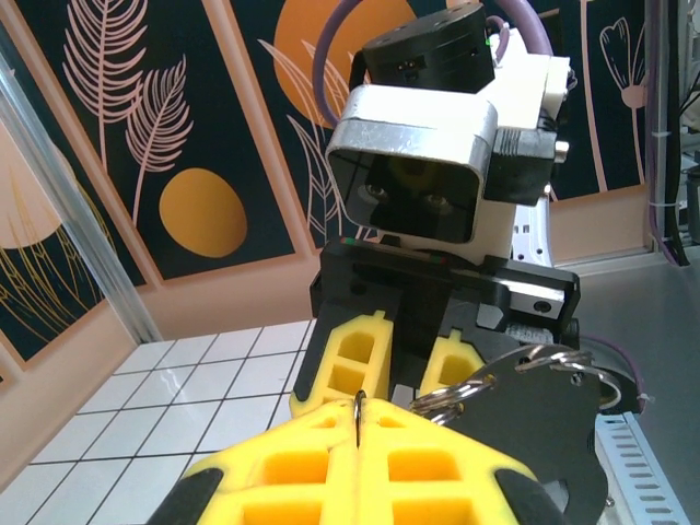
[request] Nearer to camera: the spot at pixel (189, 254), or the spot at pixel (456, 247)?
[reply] The spot at pixel (456, 247).
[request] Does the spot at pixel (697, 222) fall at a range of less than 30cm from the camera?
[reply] No.
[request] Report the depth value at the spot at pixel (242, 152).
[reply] 75.8cm.
